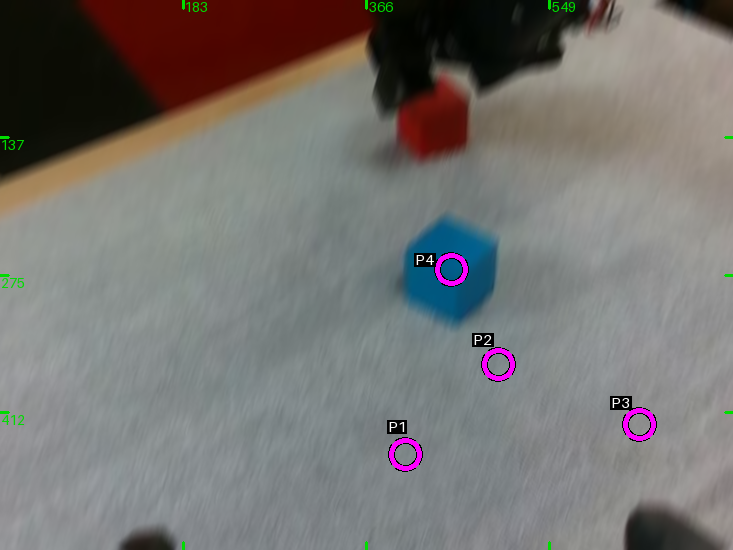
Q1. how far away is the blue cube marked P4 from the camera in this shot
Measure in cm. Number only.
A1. 46.3

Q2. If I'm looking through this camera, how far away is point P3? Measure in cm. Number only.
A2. 43.7

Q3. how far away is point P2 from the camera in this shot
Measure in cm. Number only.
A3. 47.2

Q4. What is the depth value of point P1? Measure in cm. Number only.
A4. 43.2

